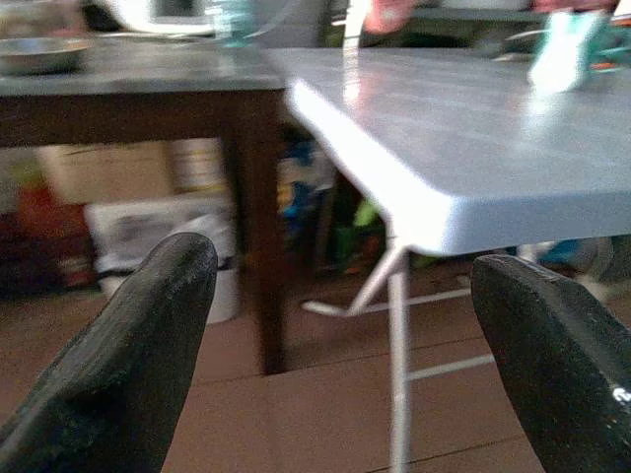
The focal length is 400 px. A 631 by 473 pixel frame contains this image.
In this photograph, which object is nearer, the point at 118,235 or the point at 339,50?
the point at 339,50

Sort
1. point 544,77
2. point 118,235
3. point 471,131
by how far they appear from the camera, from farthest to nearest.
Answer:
point 118,235, point 544,77, point 471,131

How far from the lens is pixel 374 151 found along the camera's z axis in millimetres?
340

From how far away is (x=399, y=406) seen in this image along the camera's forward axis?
32.16 inches

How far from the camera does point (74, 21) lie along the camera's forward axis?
0.954 m

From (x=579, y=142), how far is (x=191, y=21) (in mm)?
817

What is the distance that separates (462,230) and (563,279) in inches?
7.67

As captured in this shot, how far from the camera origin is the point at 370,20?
846 mm

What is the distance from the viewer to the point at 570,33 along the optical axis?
0.536 meters

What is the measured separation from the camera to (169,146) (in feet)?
3.645

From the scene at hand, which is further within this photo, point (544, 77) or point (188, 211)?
point (188, 211)

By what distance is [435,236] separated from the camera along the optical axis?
0.888 ft

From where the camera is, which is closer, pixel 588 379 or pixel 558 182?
pixel 588 379

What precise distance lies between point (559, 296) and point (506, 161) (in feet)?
0.915

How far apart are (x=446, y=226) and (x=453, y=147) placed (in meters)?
0.110

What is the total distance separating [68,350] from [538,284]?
8.4cm

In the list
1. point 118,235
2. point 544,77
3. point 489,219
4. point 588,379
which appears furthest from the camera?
point 118,235

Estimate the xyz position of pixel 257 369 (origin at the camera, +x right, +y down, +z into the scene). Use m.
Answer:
(-0.160, 0.339, 1.024)

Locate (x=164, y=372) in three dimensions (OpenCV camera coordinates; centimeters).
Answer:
(-2.7, 2.4, 6.9)

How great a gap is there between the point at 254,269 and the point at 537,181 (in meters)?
0.613

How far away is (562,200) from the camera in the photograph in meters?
0.279

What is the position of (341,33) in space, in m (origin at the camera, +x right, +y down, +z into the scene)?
(0.050, -0.485, 0.962)

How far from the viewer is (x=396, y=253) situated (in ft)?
2.448
